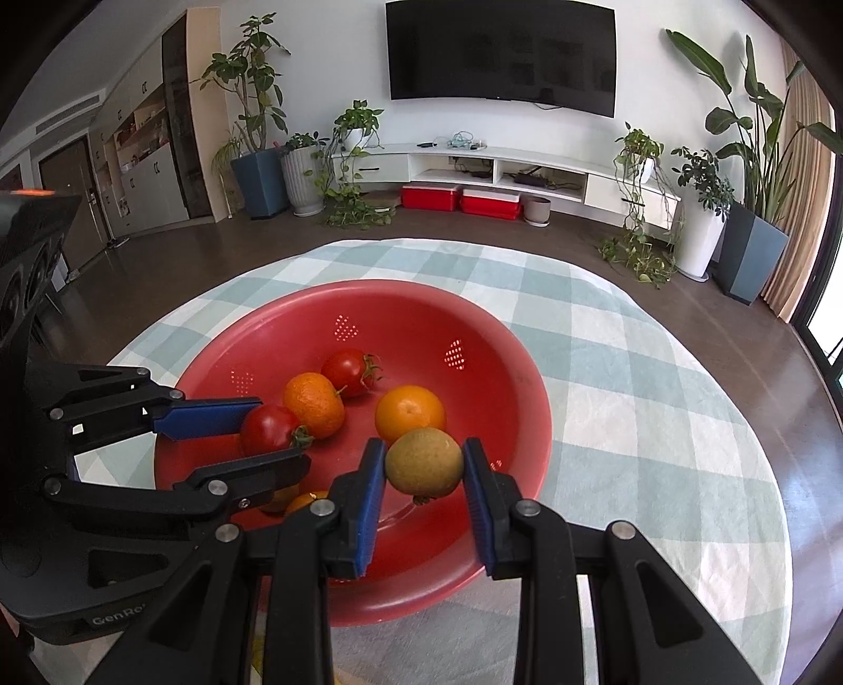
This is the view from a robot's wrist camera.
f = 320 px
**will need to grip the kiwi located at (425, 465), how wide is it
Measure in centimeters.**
About 2.6 cm

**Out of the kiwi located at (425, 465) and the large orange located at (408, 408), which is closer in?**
The kiwi

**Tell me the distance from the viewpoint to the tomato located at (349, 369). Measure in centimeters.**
About 19.3 cm

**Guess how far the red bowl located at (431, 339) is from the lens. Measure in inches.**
About 7.8 in

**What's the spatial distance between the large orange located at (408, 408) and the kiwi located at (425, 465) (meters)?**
About 0.058 m

